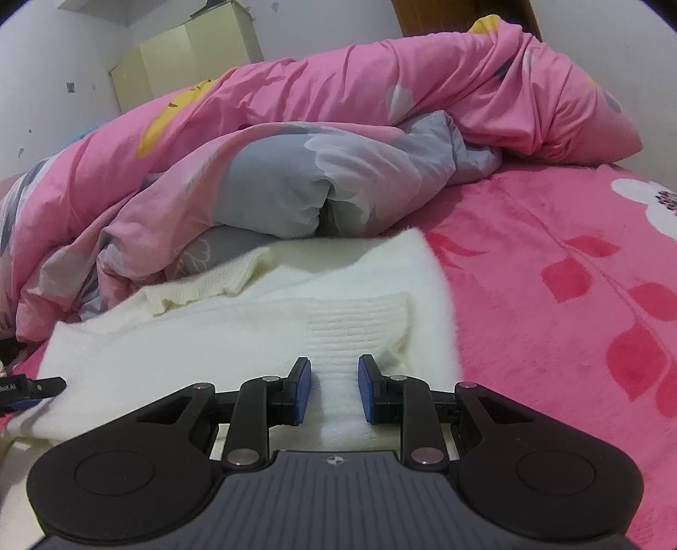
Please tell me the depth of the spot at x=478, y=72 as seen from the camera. approx. 34.3 centimetres
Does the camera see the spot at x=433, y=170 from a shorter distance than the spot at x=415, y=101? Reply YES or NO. YES
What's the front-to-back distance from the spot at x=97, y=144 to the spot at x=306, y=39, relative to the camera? approx. 142.9 centimetres
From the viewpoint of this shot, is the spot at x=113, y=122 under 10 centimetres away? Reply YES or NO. NO
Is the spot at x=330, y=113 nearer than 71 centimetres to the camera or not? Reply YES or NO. YES
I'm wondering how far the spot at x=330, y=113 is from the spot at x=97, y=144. approx. 33.0 centimetres
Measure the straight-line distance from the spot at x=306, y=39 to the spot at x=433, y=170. approx. 224.8 centimetres
